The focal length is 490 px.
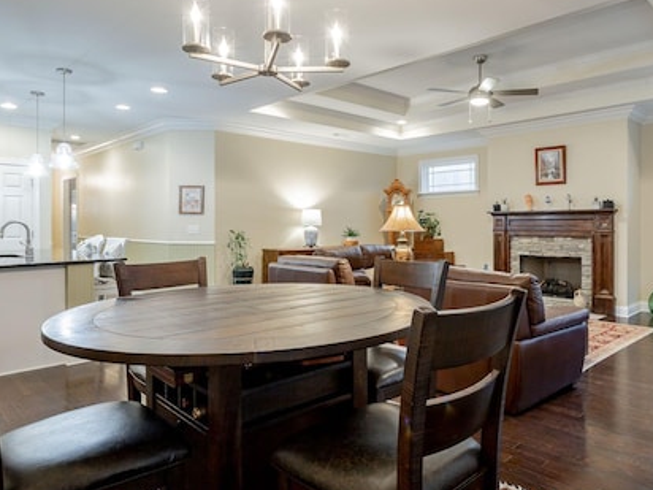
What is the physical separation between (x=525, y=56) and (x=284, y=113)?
10.5 feet

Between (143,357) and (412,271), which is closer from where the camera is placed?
(143,357)

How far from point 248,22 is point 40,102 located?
149 inches

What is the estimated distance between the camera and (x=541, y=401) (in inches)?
123

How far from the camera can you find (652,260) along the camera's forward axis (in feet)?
19.6

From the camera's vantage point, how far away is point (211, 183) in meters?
7.10

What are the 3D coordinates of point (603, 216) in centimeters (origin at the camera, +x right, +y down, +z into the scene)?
(355, -37, 591)

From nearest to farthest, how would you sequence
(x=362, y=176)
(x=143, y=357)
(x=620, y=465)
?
(x=143, y=357) → (x=620, y=465) → (x=362, y=176)

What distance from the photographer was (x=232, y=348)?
1268 mm

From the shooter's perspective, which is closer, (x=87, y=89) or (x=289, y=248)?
(x=87, y=89)

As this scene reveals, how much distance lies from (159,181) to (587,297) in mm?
6135

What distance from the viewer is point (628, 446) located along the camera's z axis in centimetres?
246

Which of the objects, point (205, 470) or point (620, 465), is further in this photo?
point (620, 465)

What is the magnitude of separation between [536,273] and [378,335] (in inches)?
248

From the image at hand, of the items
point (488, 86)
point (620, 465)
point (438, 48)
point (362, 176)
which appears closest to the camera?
point (620, 465)

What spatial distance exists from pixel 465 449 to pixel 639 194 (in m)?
6.10

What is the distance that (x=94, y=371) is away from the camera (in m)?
4.13

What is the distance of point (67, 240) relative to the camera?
10867 millimetres

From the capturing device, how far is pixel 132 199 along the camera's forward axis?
8.12 meters

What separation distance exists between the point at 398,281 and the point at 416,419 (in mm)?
1261

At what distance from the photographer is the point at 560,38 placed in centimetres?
473

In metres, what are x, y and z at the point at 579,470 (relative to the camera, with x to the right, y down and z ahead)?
(1.23, 1.09, 2.26)

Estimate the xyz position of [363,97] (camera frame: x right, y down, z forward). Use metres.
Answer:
(0.56, -2.14, 7.03)
